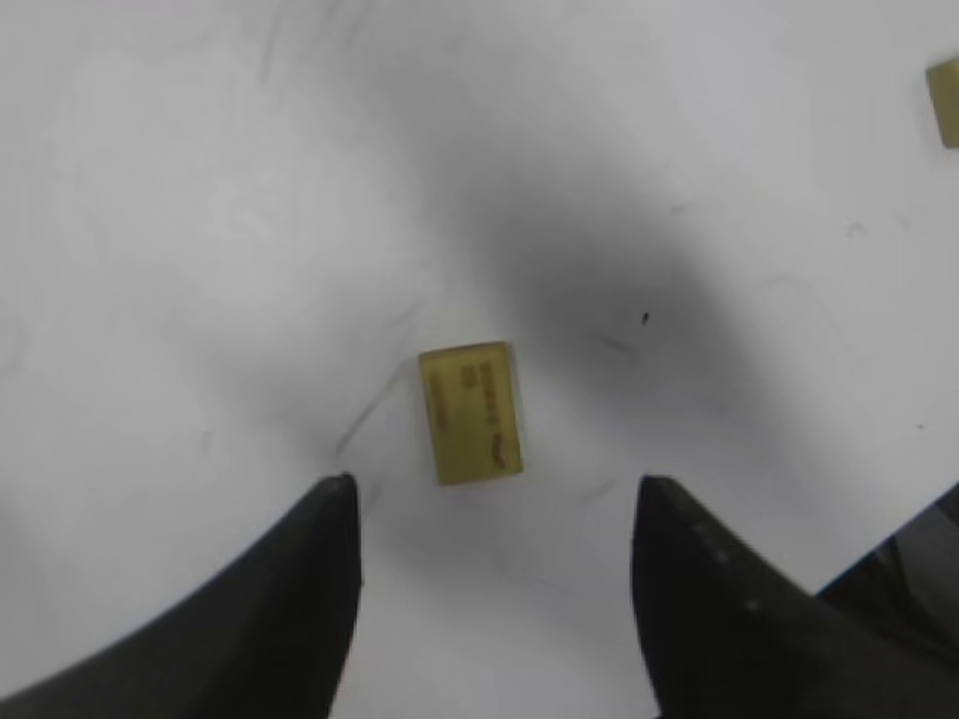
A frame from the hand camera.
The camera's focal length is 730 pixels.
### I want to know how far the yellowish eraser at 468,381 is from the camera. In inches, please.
Around 7.3 inches.

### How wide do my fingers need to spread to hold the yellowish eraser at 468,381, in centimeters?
I'd say 2.2 centimeters.

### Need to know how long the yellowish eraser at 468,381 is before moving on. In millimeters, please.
I'd say 34 millimeters.

